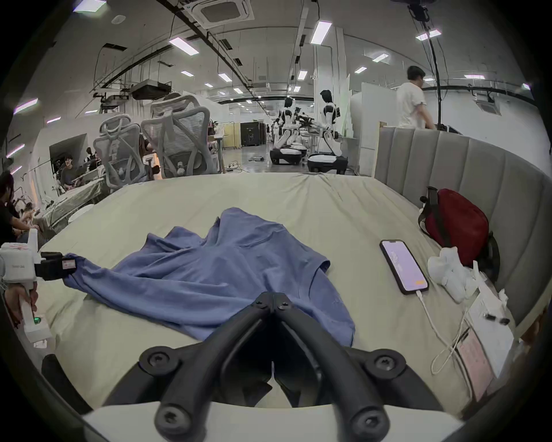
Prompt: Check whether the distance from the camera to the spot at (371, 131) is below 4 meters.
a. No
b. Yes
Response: b

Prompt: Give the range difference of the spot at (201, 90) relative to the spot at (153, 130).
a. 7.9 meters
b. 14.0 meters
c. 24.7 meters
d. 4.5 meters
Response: d

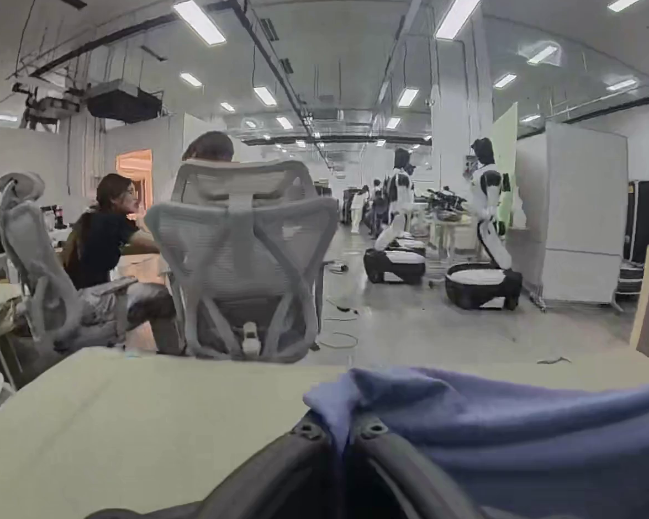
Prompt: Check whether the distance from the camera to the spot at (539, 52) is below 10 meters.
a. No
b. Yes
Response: b

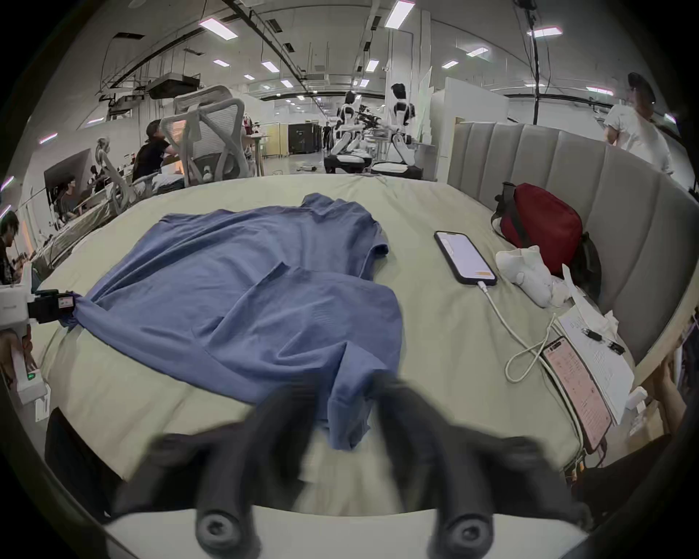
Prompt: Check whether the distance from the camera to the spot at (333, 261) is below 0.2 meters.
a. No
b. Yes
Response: a

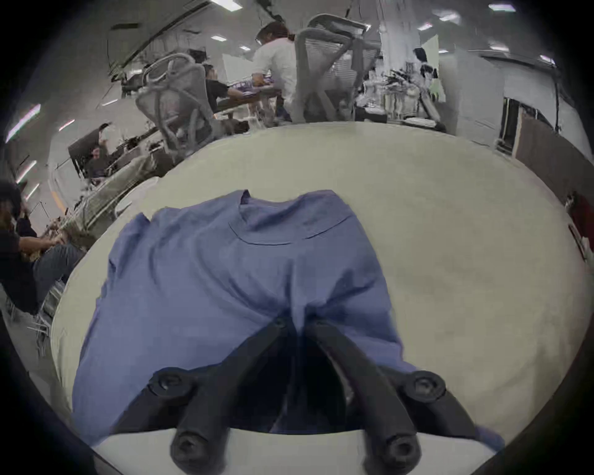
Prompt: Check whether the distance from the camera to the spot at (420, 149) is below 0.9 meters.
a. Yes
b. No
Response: a

